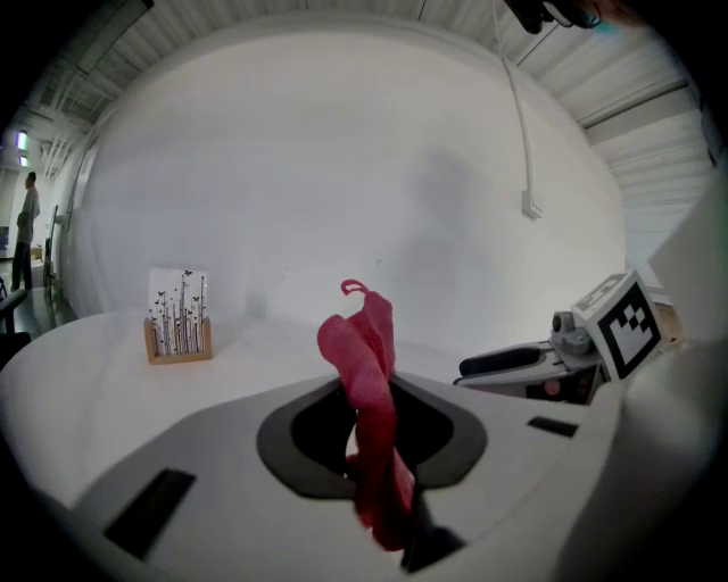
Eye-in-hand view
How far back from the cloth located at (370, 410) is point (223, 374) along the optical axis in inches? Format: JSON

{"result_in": 5.2}

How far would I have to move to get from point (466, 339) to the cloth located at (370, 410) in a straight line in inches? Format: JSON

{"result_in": 21.4}

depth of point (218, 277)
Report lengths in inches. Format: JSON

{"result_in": 16.8}

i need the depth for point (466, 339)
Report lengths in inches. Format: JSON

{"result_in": 19.7}

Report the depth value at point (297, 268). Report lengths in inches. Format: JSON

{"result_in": 17.5}

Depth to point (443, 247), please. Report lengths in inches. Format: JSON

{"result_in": 18.2}

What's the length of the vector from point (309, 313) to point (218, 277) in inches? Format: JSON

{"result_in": 12.2}

